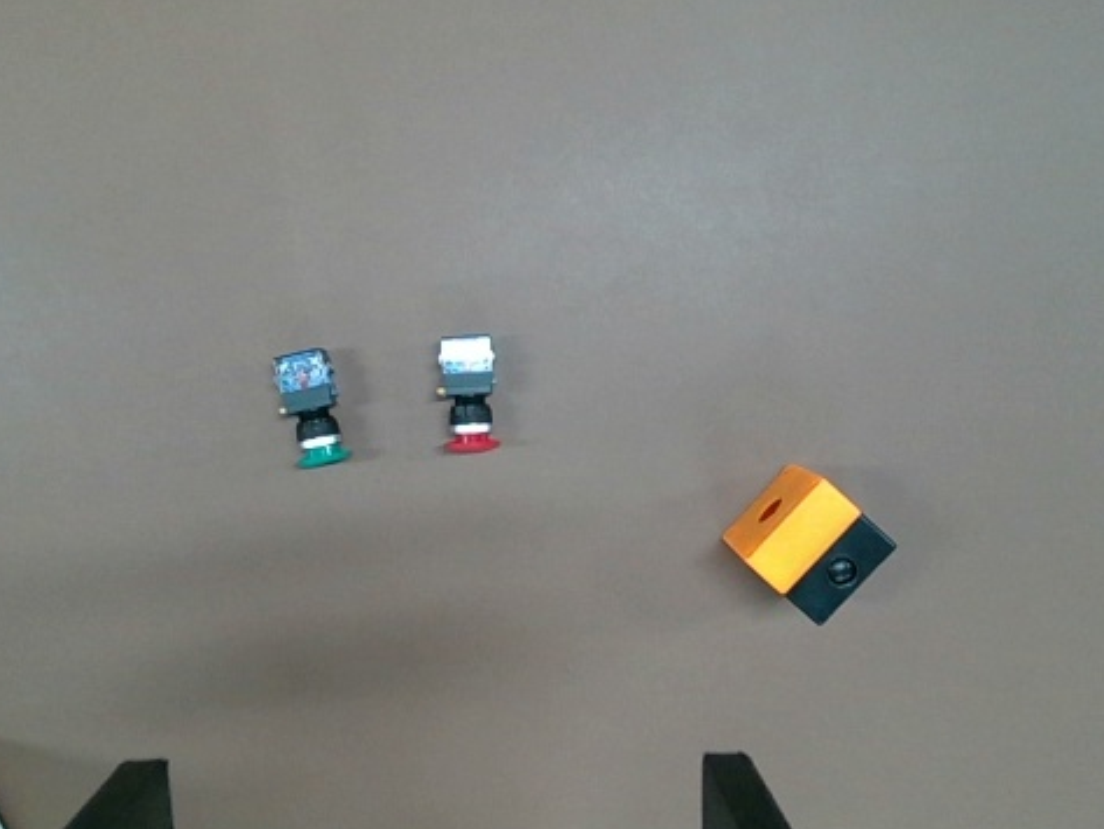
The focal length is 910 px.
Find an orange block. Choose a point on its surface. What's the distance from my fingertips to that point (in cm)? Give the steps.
Where the fingertips would meet: at (438, 771), depth ≈ 16.4 cm
Orange block: at (801, 514), depth ≈ 56.1 cm
Forward = object depth − fingertip depth = 56.1 − 16.4 = 39.7 cm
Right of the fingertips ≈ 20.0 cm
Down from the fingertips ≈ -1.5 cm
Total distance = √(forward² + right² + down²) = √(39.7² + 20.0² + (-1.5)²) = 44.5 cm
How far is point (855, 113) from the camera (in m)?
0.60
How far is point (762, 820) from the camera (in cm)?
12.4
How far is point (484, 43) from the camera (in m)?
0.61
